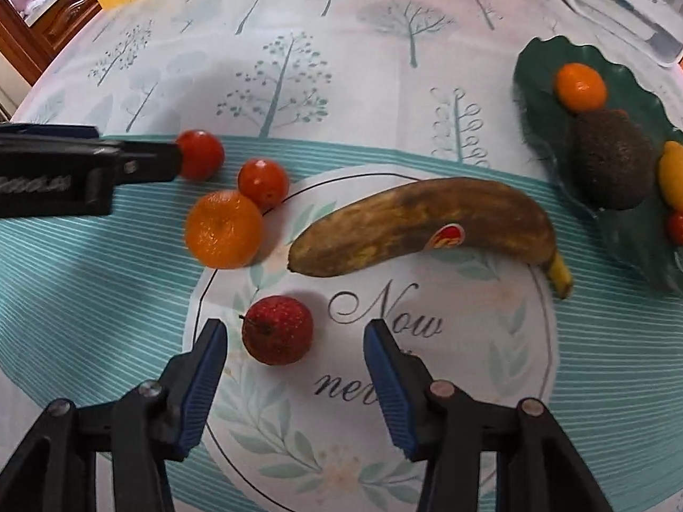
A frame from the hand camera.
Comparing the bumpy red fruit and the dark green leaf-shaped dish, the smaller distance from the camera belongs to the bumpy red fruit.
The physical width of the bumpy red fruit comes out to 3.2cm.
The camera sees the browned banana at a depth of 13.5cm.
